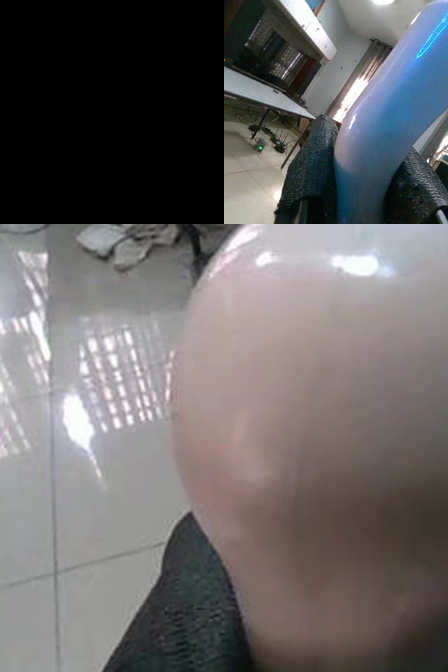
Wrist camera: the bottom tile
Question: How much farther away does pixel x=29, y=571 sit than pixel x=399, y=617?
Options: 52.3 cm | 98.2 cm
Answer: 98.2 cm

Question: How far is pixel x=82, y=412 to pixel x=50, y=520?
Options: 48.6 cm | 27.1 cm
Answer: 27.1 cm

Question: Need depth of pixel x=50, y=520 from the camera.
Options: 206.5 cm | 111.1 cm | 713.1 cm | 383.8 cm
Answer: 111.1 cm

Question: Compute the norm of the vector from pixel x=399, y=617 to pixel x=263, y=655. (in centimeters)
Answer: 1.3 cm

Question: how far between pixel x=369, y=662 and pixel x=29, y=571
Options: 149.9 cm | 103.3 cm
Answer: 103.3 cm

